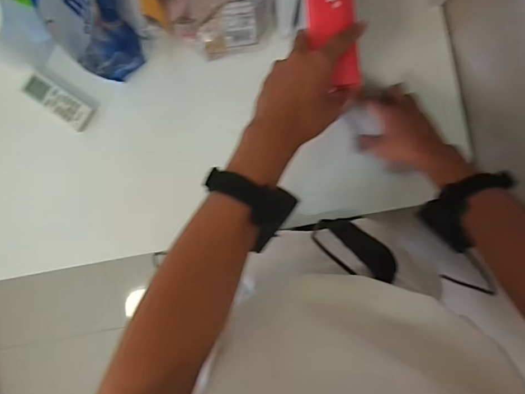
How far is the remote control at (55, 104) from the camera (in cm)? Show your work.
Edges: (27, 80), (89, 122)
True size parallel to the image plane ~ 12.1 cm
Size in the image = sqrt((89 - 27)**2 + (122 - 80)**2) = 75 px
Focal length ~ 410 px
Distance from the camera = focal length * true size / size in the image = 410 * 12.1 / 75 = 66.1 cm
